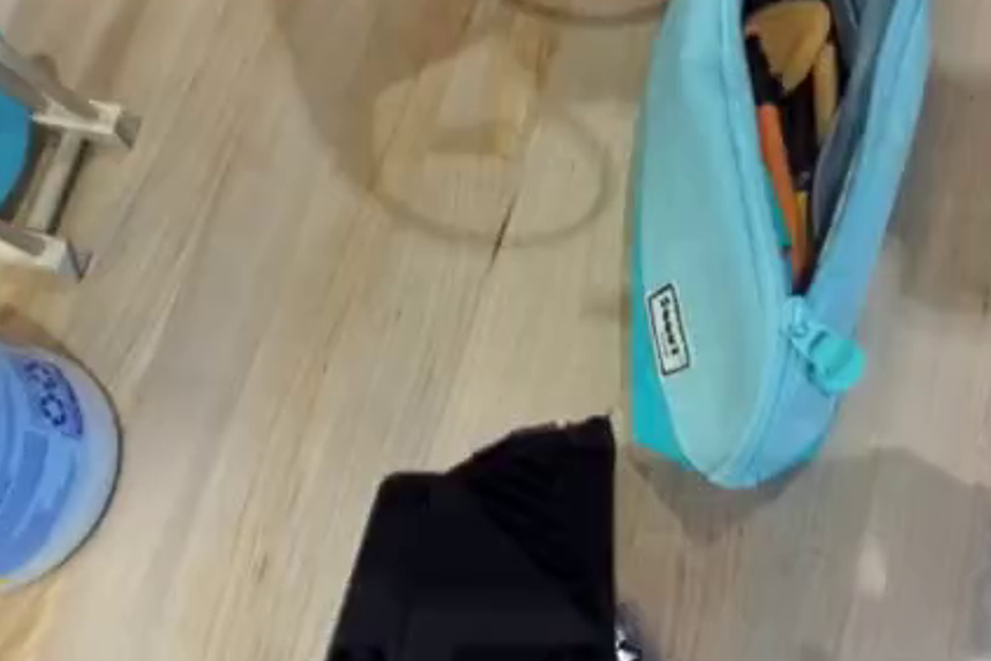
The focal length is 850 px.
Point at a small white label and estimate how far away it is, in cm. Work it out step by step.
Location: (666, 322)
Endpoints: (660, 288), (676, 371)
Span in pixels = sqrt((676 - 660)^2 + (371 - 288)^2) = 85 px
Real span: about 3.2 cm
Depth = focal length * real span / span in pixels = 850 * 3.2 / 85 = 32.0 cm
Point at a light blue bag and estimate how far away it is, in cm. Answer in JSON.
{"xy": [746, 357], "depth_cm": 28.3}
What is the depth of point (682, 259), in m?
0.308
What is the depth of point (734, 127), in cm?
28.6
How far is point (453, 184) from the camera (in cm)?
39.1
